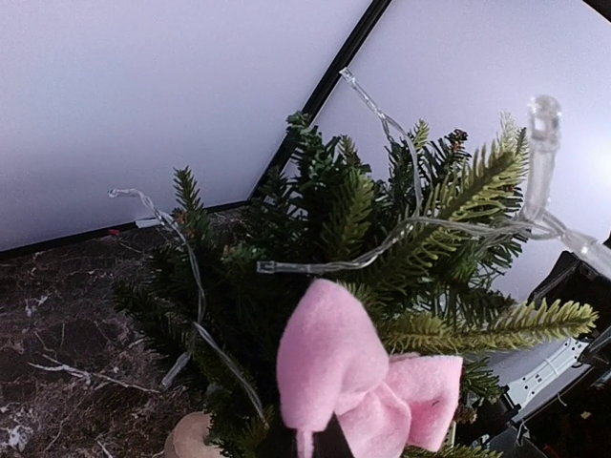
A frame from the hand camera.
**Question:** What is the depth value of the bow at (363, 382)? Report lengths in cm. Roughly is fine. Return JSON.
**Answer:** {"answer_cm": 8}

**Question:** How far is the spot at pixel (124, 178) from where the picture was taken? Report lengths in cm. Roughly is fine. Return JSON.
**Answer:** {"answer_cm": 50}

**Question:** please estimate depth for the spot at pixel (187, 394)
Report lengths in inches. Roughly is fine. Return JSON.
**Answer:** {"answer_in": 15}

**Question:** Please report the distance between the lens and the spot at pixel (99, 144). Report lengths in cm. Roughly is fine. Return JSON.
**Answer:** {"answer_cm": 42}

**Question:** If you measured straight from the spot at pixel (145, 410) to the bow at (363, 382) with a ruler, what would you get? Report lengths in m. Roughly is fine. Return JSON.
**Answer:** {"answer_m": 0.06}

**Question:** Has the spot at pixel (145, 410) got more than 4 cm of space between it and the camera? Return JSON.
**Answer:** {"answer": true}

